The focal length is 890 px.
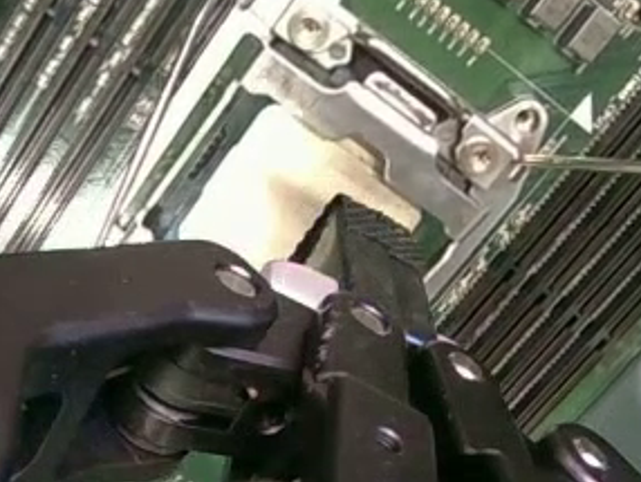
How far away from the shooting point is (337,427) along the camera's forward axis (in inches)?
3.67

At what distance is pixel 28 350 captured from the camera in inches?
3.28

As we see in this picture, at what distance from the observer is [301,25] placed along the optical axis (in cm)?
18.8

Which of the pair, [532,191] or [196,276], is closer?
[196,276]

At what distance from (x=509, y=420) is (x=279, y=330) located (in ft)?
0.111

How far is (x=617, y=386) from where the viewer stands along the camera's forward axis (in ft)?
0.738

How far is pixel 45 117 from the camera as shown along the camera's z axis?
19.3 centimetres

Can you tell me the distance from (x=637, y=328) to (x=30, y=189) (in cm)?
14.9

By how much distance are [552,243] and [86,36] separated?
11.5cm

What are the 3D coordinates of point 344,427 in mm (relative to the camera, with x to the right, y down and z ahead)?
(2, 20, 94)

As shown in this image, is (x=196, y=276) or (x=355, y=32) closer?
(x=196, y=276)

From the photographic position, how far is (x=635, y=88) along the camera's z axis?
0.201 m

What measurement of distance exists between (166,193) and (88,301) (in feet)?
0.343

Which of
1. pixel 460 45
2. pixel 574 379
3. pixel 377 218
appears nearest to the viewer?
pixel 377 218

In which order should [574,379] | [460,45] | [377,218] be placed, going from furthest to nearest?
1. [574,379]
2. [460,45]
3. [377,218]

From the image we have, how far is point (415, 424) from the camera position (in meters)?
0.102

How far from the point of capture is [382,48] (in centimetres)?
18.8

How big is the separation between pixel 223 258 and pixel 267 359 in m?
0.015

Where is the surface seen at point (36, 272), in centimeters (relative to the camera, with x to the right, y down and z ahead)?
(-3.1, 0.3, 9.6)

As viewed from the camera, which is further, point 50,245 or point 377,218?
point 50,245

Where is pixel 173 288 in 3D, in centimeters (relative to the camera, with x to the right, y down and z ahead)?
(-1.8, 0.6, 10.7)

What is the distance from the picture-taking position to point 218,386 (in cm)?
11.2

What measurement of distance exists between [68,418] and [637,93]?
0.152m
